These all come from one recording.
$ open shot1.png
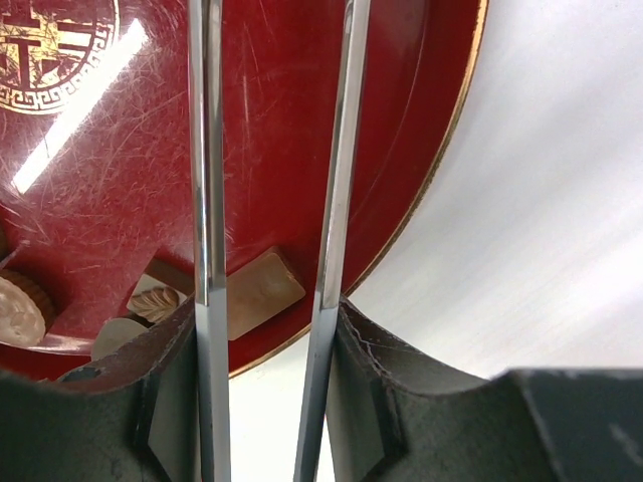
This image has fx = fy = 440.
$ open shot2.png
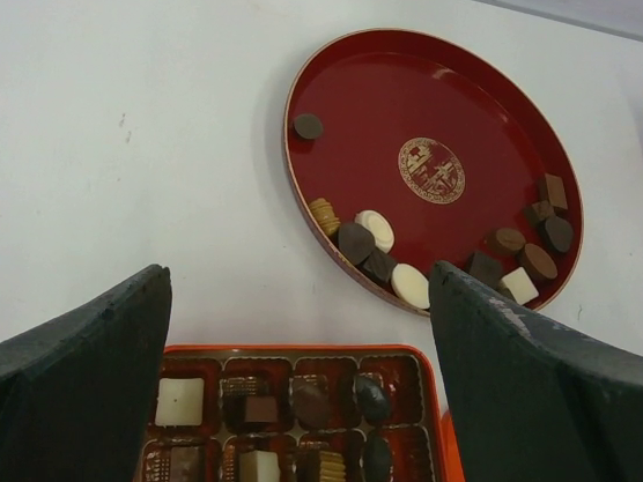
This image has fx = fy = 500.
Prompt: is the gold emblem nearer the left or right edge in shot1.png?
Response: left

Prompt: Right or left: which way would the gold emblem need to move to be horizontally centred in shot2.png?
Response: left

